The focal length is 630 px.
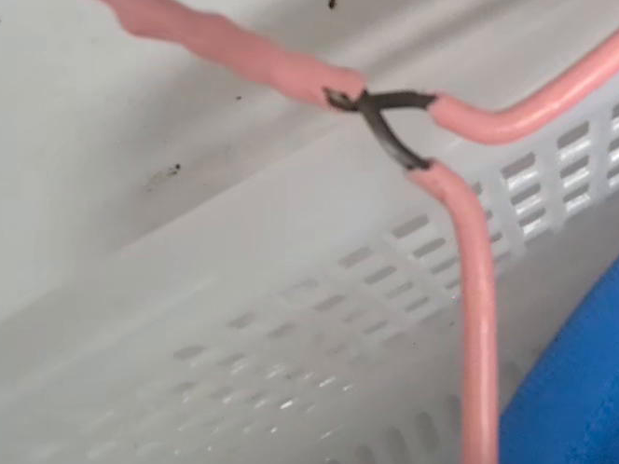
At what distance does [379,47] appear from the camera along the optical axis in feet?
0.661

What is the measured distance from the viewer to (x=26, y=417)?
116 mm

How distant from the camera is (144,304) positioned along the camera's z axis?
0.103 meters

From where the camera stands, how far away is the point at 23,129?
9.44 inches

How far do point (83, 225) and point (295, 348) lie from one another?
4.66 inches

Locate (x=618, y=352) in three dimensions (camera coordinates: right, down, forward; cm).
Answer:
(6.1, 2.3, 11.7)

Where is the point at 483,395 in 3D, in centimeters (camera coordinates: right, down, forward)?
(2.2, 1.9, 7.8)

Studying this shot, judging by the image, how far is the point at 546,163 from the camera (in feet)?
0.326

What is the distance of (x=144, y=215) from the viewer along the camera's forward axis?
0.733 feet

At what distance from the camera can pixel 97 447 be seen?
0.457ft

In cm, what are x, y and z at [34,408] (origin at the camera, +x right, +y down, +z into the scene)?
(-4.0, 2.5, 11.5)

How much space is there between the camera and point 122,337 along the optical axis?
105mm

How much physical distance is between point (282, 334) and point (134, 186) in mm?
115

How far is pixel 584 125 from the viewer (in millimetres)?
94
